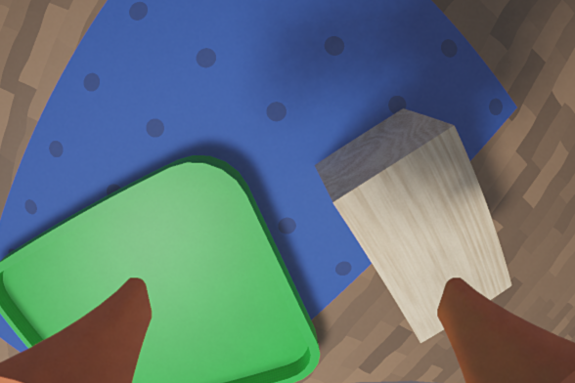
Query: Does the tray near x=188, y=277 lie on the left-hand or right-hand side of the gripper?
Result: From what I can see, left.
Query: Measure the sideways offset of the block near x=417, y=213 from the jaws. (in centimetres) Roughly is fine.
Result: My estimate is 5 centimetres right.
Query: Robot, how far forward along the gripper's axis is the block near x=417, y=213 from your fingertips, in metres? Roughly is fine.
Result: About 0.05 metres, forward only.
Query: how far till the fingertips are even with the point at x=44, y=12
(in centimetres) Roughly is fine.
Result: 11 centimetres along the approach axis.
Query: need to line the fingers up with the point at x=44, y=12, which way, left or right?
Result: Going by the photo, left.
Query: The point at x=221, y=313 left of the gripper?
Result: yes
